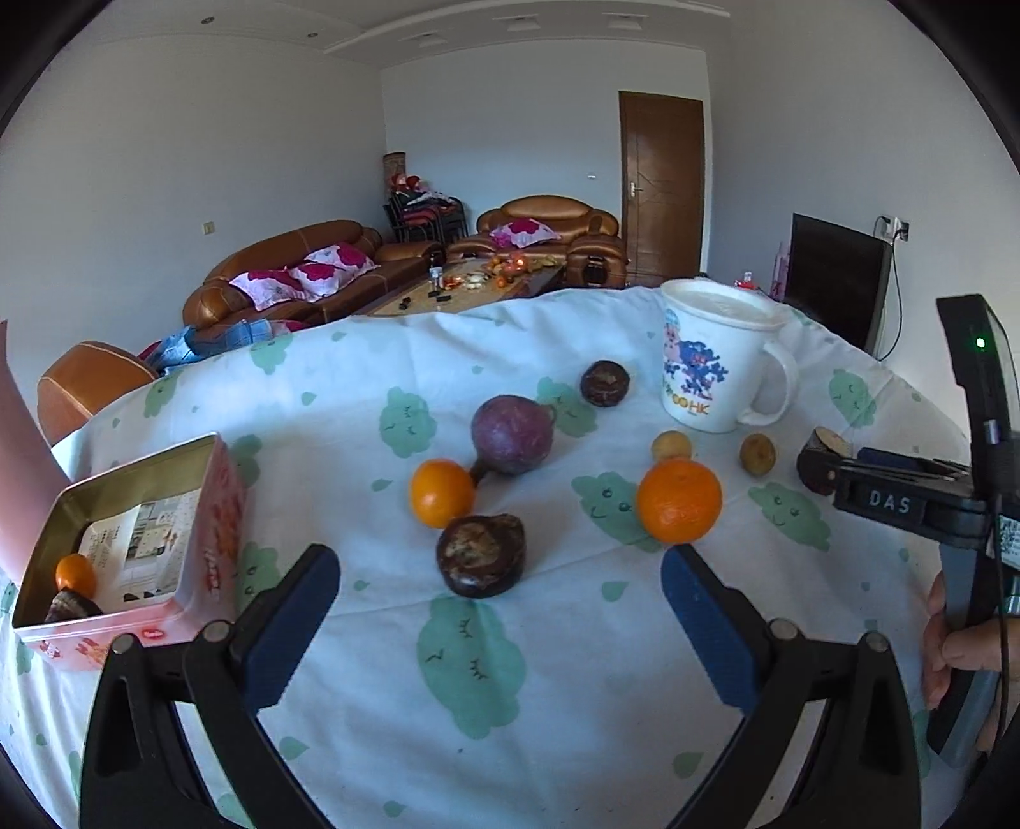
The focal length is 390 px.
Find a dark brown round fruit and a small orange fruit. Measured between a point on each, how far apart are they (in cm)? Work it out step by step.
Dark brown round fruit: at (607, 381), depth ≈ 29.5 cm
Small orange fruit: at (677, 493), depth ≈ 18.0 cm
Offset in the image plane ≈ 7.2 cm
Depth offset = 29.5 - 18.0 = 11.5 cm
Straight-line distance = sqrt(offset in the image plane^2 + depth offset^2) = sqrt(7.2^2 + 11.5^2) = 13.6 cm
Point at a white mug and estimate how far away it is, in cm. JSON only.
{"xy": [720, 329], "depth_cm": 21.7}
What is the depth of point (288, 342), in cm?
30.3
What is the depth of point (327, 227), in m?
2.757
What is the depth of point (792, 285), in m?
1.380
